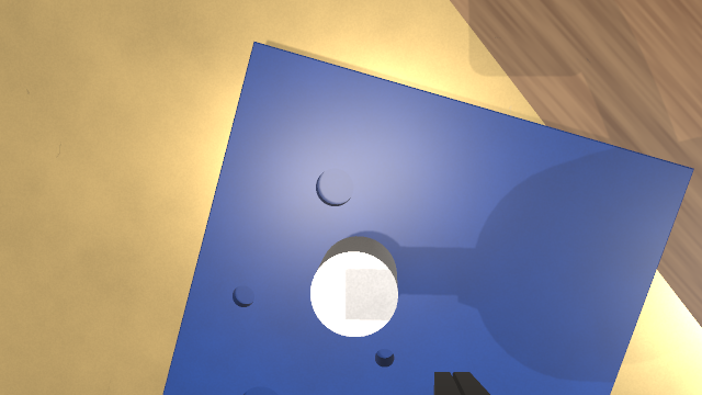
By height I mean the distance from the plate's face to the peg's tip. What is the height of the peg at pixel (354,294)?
2.7 centimeters.
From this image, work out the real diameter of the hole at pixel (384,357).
0.7 centimeters.
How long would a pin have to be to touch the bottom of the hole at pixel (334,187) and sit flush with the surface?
0.6 centimeters.
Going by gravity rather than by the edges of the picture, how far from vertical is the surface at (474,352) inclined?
90 deg.
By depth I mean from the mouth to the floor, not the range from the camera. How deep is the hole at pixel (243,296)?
0.4 centimeters.
